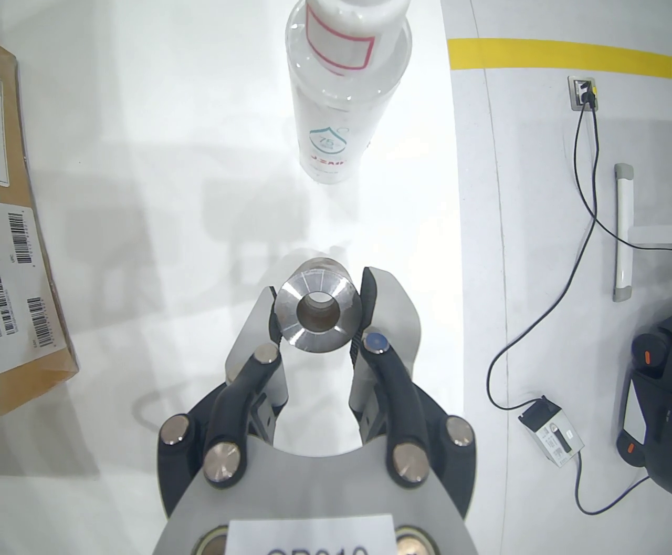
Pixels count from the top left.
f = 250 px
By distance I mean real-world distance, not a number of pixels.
what is distance between point (214, 159) and point (496, 381)
A rough figure will do. Reply in plain English.
The vector from point (214, 159) to point (496, 381) has a length of 1028 mm.
please estimate depth for point (295, 462)
A rough figure will do. Reply in plain English.
Seen from the camera, point (295, 462) lies at a depth of 64 mm.
Depth to point (374, 191), please. A rough figure will do. Reply in plain English.
The z-distance from the camera to point (374, 191) is 183 mm.
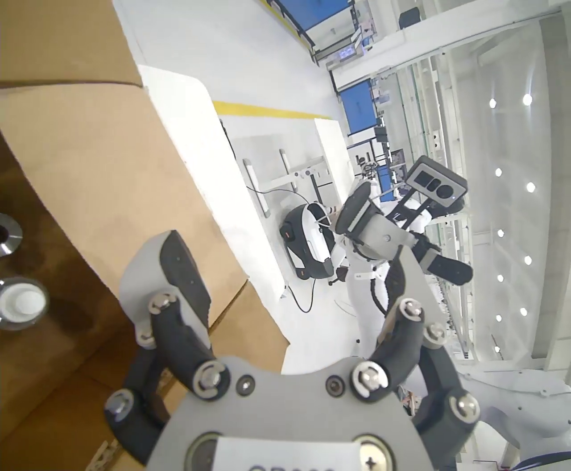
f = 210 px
what is distance between point (306, 336) and the box at (89, 178)
A rough figure will do. Reply in plain English.
The vector from point (306, 336) to the box at (89, 178) has a length of 2260 mm.
please estimate depth for the box at (89, 178)
A rough figure will do. Reply in plain English.
Seen from the camera, the box at (89, 178) lies at a depth of 150 mm.
Depth to point (163, 162), please. A rough figure will do. Reply in plain English.
The z-distance from the camera to point (163, 162) is 201 mm.
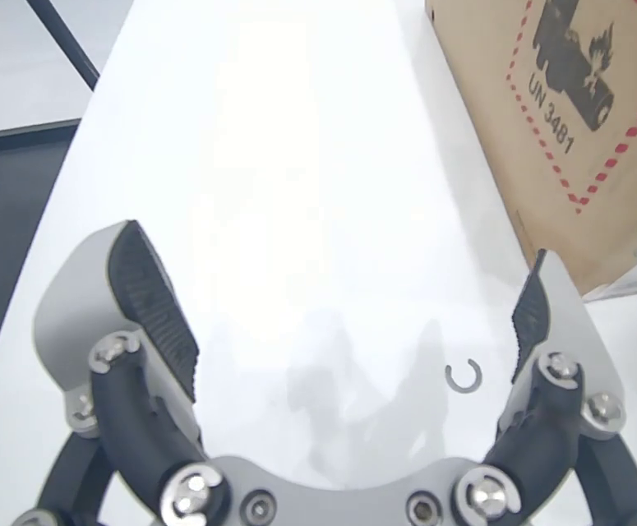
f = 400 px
what is distance between the small metal C-shaped clip at (464, 374) and point (482, 403)
A rough figure will do. Reply in plain English.
The vector from the small metal C-shaped clip at (464, 374) to point (482, 403) has a length of 16 mm.
please estimate depth for point (475, 399)
A rough figure will do. Reply in plain English.
Seen from the camera, point (475, 399) lies at a depth of 200 mm.
Depth to the box at (630, 31), please. A rough figure will do. Reply in plain English.
The z-distance from the camera to the box at (630, 31) is 112 mm.
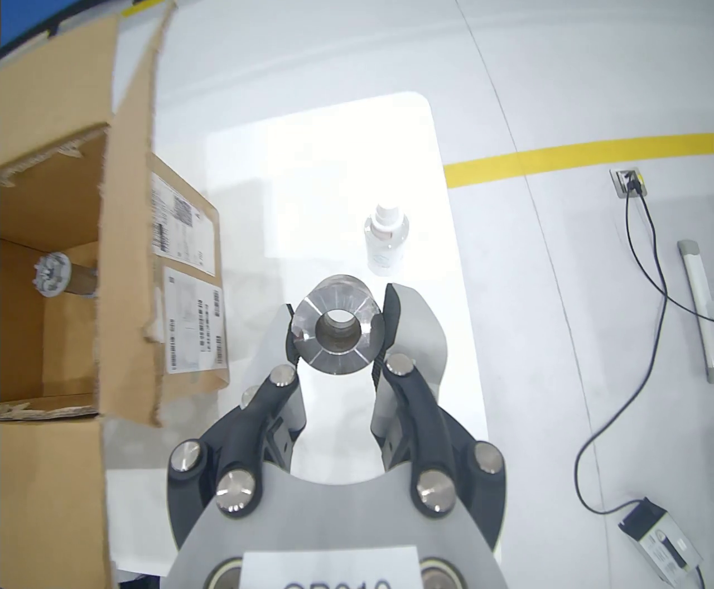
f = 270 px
what is distance between the table at (334, 157) and point (299, 8)
A rough figure will do. Reply in plain English.
The vector from the table at (334, 157) to point (299, 8) has a length of 1594 mm.
please estimate depth for the table at (334, 157)
A rough figure will do. Reply in plain English.
Seen from the camera, the table at (334, 157) lies at a depth of 361 mm.
Depth to point (299, 8), please. A rough figure will do. Reply in plain English.
The z-distance from the camera to point (299, 8) is 1264 mm.
